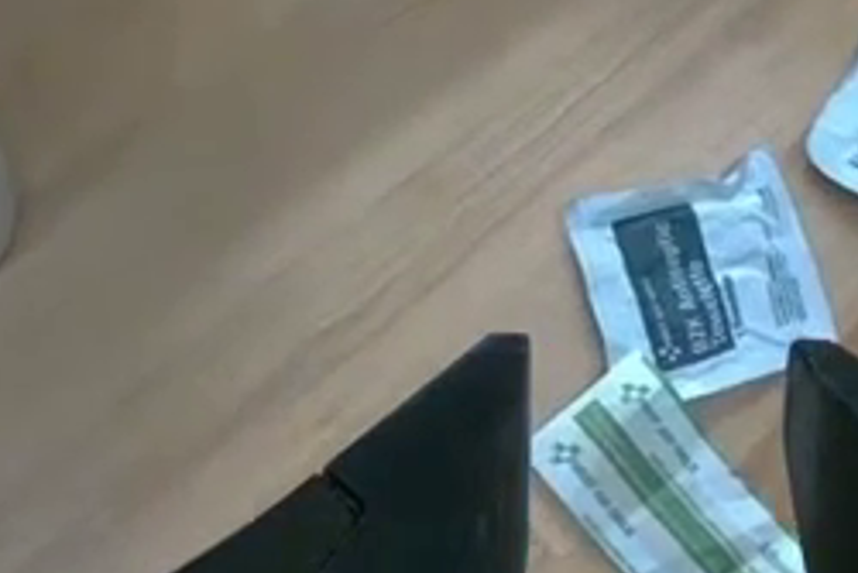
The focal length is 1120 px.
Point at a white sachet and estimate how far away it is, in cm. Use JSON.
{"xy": [698, 262], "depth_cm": 25.7}
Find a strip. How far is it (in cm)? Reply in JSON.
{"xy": [660, 499], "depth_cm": 24.8}
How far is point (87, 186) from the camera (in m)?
0.233
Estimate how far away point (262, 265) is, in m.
0.238
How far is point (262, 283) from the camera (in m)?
0.238
